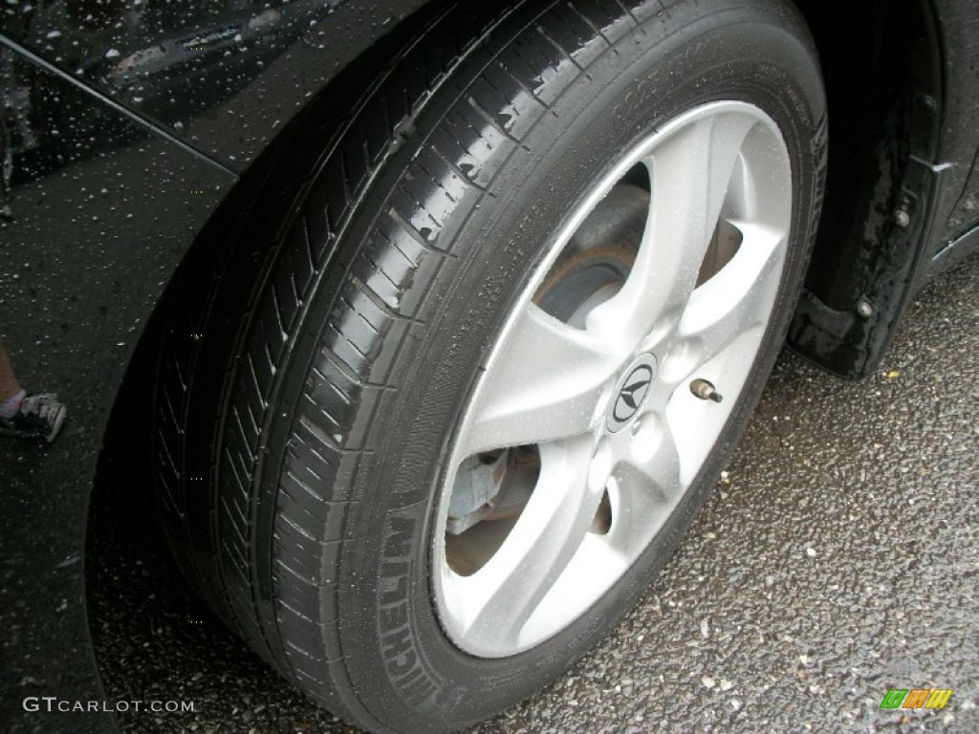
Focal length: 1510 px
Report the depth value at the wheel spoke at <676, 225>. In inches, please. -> 42.6
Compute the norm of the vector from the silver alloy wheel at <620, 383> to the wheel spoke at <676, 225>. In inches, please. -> 5.0
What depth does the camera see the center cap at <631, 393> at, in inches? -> 45.1
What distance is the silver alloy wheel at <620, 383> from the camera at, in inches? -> 44.1
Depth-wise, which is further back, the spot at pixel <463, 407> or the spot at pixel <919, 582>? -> spot at pixel <919, 582>
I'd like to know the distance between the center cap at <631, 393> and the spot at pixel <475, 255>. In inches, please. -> 10.3
